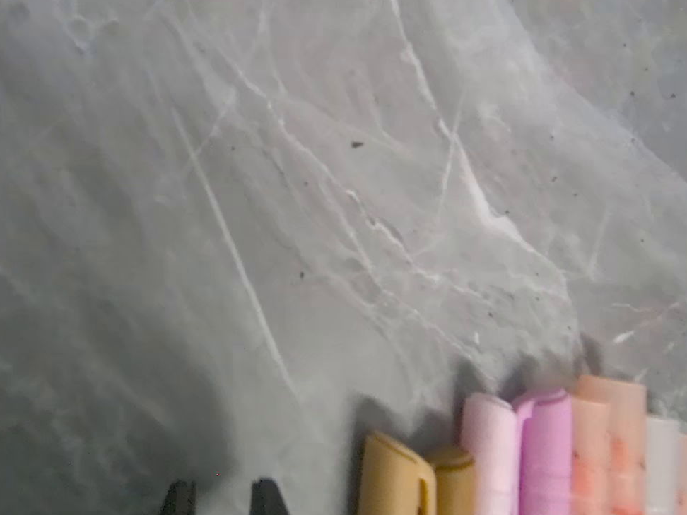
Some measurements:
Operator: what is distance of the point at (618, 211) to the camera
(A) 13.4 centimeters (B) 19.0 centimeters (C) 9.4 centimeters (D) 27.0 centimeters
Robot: B
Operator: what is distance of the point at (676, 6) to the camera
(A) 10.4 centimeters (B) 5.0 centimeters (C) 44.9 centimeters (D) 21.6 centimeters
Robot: D
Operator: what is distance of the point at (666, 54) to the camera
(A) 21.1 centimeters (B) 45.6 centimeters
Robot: A
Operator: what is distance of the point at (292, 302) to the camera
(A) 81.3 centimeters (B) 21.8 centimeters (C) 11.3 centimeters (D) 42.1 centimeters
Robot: C
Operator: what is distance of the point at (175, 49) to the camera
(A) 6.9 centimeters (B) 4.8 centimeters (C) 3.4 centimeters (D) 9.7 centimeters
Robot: D
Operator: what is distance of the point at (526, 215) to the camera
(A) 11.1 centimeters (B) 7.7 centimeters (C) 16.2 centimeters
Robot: C
